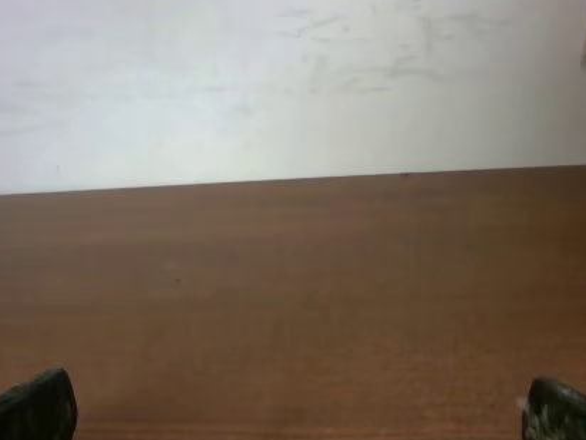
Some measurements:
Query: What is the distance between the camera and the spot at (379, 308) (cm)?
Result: Depth: 38.2 centimeters.
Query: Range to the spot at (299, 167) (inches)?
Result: Looks like 24.7 inches.
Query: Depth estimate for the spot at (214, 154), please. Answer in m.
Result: Close to 0.621 meters.
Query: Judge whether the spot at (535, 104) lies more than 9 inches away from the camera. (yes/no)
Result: yes
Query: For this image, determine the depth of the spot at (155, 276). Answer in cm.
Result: 44.6 centimeters.
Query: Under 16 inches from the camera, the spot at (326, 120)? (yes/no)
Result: no
